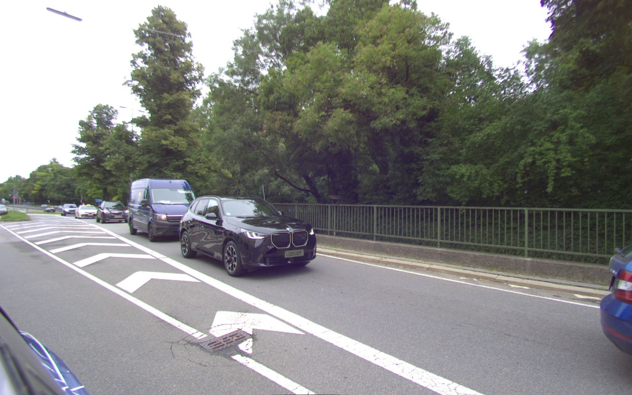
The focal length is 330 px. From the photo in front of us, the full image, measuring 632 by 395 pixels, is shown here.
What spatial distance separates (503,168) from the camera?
11.6 m

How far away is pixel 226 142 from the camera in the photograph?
19100mm

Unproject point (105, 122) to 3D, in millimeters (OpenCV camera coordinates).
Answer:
(-30947, -10791, 49484)

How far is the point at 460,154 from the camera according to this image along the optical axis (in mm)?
13302

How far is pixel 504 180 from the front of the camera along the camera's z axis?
40.3ft

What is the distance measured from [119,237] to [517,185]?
16.7 metres

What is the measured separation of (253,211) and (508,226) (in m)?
9.63

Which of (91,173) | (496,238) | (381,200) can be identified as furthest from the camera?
(91,173)

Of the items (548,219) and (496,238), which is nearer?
(548,219)

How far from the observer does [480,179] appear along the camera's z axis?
40.5 ft

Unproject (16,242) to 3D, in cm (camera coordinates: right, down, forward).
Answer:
(-1210, 183, 1351)

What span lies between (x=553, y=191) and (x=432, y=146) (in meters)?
5.03

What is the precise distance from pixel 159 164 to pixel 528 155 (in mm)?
30875

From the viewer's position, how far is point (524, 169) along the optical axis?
11.1 m

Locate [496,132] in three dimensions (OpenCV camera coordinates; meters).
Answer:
(6.45, -2.16, 11.44)

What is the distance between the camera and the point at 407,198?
16958mm

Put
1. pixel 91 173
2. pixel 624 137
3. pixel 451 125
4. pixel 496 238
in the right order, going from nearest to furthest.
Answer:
pixel 624 137
pixel 496 238
pixel 451 125
pixel 91 173

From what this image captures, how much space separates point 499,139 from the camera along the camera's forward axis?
12539 mm

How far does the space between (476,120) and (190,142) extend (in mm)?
27590

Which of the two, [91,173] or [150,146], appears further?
[91,173]

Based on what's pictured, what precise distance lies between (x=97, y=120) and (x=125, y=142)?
20.8m

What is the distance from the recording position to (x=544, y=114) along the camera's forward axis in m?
10.3
